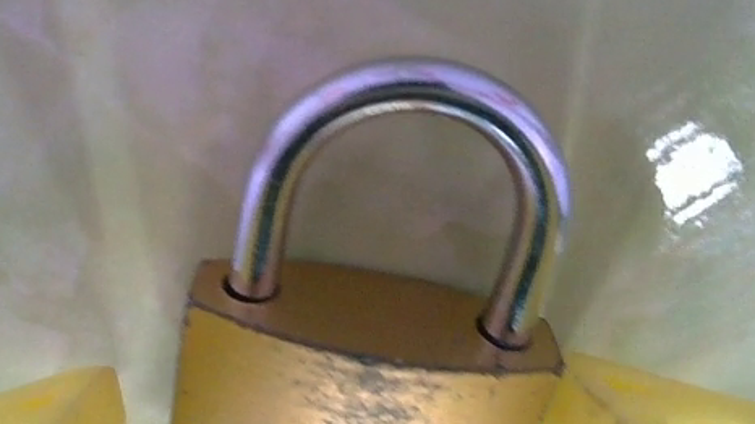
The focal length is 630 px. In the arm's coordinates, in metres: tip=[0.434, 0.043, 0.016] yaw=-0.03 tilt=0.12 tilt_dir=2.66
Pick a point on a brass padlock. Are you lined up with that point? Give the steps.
Brass padlock: pixel (360, 410)
Going straight down, the gripper lands at: (327, 390)
Offset right in the picture ≈ 0.006 m
Offset up in the picture ≈ 0.010 m (measured in the arm's xy plane; from this camera angle, the point appears below the landing spot)
Picture right, in the arm's axes = (cos(yaw), sin(yaw)) = (cos(-0.03), sin(-0.03)) = (1.000, -0.030)
Picture up, in the arm's axes = (-sin(yaw), cos(yaw)) = (0.030, 1.000)
Move = offset right · picture right + offset up · picture up = 0.006 · (1.000, -0.030) + 0.010 · (0.030, 1.000) = (0.006, 0.010) m
Goal = tip + move = (0.434, 0.043) + (0.006, 0.010) = (0.440, 0.053) m
Length of the move = √(0.006² + 0.010²) = 0.012 m
Lined up (within 0.02 m)? 0.012 < 0.02, so yes
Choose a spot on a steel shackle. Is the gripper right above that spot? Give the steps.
Steel shackle: pixel (400, 159)
Going straight down, the gripper lands at: (327, 390)
Offset right in the picture ≈ 0.010 m
Offset up in the picture ≈ 0.035 m
Picture right, in the arm's axes = (cos(yaw), sin(yaw)) = (cos(-0.03), sin(-0.03)) = (1.000, -0.030)
Picture up, in the arm's axes = (-sin(yaw), cos(yaw)) = (0.030, 1.000)
Move = offset right · picture right + offset up · picture up = 0.010 · (1.000, -0.030) + 0.035 · (0.030, 1.000) = (0.011, 0.035) m
Goal = tip + move = (0.434, 0.043) + (0.011, 0.035) = (0.445, 0.078) m
Length of the move = √(0.011² + 0.035²) = 0.037 m
Lined up (within 0.02 m)? 0.037 ≥ 0.02, so no
